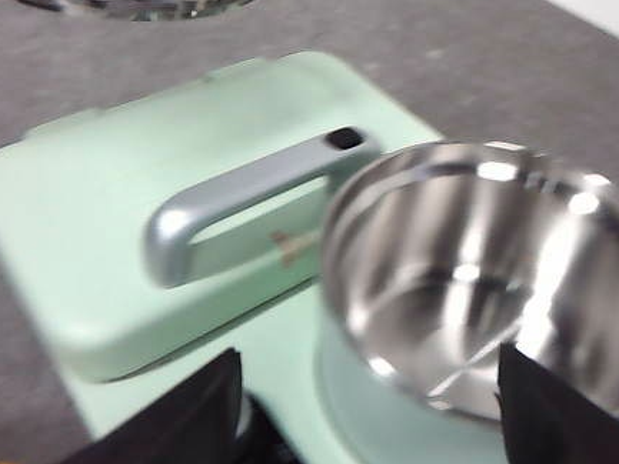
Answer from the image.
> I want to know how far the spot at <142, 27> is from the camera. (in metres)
In camera coordinates, the spot at <142, 27> has a depth of 0.670 metres.
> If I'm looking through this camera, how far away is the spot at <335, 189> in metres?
The camera sees the spot at <335, 189> at a depth of 0.358 metres.
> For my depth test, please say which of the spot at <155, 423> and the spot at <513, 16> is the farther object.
Comparing the spot at <513, 16> and the spot at <155, 423>, the more distant object is the spot at <513, 16>.
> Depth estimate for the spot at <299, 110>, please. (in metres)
The depth of the spot at <299, 110> is 0.426 metres.
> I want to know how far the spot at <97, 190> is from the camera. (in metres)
The z-distance from the camera to the spot at <97, 190> is 0.369 metres.
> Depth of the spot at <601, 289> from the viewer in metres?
The range from the camera to the spot at <601, 289> is 0.294 metres.
